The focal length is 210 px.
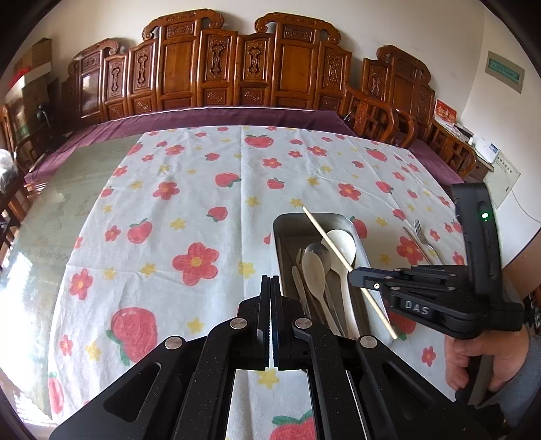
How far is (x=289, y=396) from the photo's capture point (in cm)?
18.5

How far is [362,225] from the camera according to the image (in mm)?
371

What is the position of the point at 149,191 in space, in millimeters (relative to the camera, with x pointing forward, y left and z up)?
(374, 250, 81)

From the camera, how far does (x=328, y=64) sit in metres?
0.94

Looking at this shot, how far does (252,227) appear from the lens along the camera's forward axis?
1.118ft

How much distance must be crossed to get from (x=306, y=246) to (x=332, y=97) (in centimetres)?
121.5

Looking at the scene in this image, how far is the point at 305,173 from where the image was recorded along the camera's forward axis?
45.8cm

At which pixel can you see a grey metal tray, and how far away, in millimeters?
(281, 223), 295 millimeters

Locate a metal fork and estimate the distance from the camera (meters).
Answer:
[424, 239], 0.368 meters

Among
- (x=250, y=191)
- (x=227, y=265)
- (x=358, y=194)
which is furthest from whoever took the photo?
(x=358, y=194)

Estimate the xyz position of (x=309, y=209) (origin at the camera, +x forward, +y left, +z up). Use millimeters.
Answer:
(383, -74, 39)

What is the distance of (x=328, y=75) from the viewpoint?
3.255ft

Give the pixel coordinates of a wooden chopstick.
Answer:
(325, 234)

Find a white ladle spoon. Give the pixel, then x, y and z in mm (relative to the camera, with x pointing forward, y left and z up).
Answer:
[342,242], at (299, -108, -18)

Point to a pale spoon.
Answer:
(313, 274)

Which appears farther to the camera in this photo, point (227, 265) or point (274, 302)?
point (227, 265)

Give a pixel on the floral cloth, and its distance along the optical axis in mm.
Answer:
(189, 210), 351 mm

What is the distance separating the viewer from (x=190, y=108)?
100.3 centimetres

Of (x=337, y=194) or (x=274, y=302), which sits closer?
(x=274, y=302)

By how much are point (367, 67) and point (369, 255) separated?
1.36 meters

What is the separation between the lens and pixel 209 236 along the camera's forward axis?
320mm

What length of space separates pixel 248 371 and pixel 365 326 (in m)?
0.16

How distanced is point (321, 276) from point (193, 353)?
231mm
